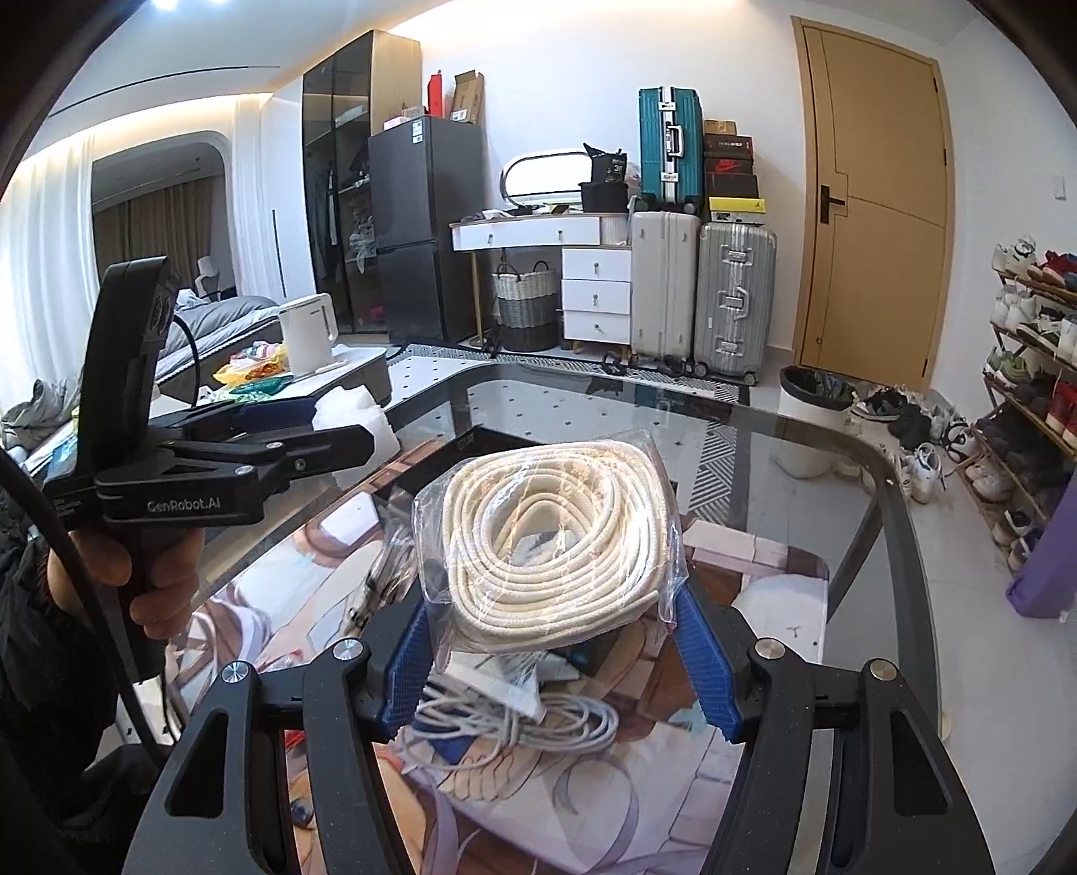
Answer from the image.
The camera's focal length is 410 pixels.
### To grab the cream webbing roll from the side while staying clear of the white kettle, approach from its left or right side, camera's view?
right

### Placing a thin print of this photo face up on a lightbox and looking down, which side would the white kettle appear on: left or right?
left

### Relative to the white kettle, does the cream webbing roll belong to the background or the foreground of the shot?
the foreground

